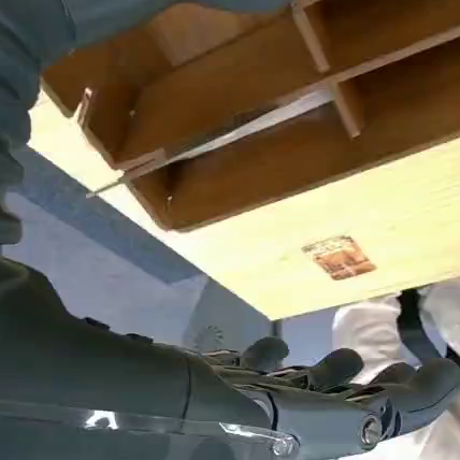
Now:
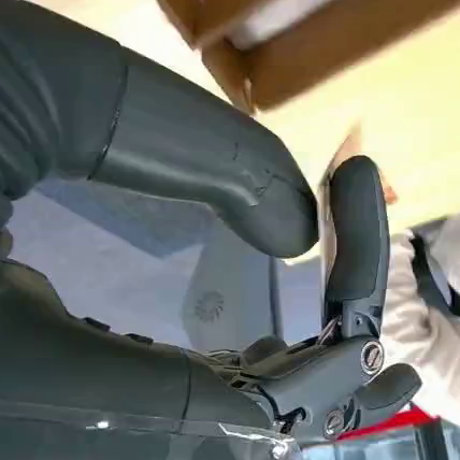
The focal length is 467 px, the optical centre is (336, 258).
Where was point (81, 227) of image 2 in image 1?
[93, 250]
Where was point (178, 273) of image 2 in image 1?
[185, 299]
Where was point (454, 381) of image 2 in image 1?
[427, 447]
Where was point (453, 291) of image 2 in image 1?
[446, 343]
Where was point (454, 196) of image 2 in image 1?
[430, 267]
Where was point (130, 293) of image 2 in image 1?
[137, 316]
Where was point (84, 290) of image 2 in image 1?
[92, 310]
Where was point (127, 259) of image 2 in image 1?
[136, 283]
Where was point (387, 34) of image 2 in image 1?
[295, 184]
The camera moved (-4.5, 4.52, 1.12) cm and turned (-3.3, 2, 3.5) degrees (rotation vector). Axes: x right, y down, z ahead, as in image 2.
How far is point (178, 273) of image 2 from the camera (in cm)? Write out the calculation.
Same point in image 1: (185, 299)
Lens distortion: small
With the camera's turn undone = (185, 299) rotated by (3.3, -2, -3.5) degrees = (169, 282)
Parallax in x = 169 - 178 = -9 px, too small to triangulate
Estimated depth ≈ 223.0 cm
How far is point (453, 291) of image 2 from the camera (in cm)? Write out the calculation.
Same point in image 1: (446, 343)
Lens distortion: small
With the camera's turn undone = (446, 343) rotated by (3.3, -2, -3.5) degrees = (432, 309)
Parallax in x = 432 - 453 = -21 px
Pixels from centre = 432 - 336 = 96 px
Depth = (focal length · move right - pixels from centre · move ahead) / parallax = (467 · (-4.5) - 96 · 1.12) / (-21) = (-2101.5 - 107.52) / (-21) = -2209.02 / (-21) = 105.2 cm
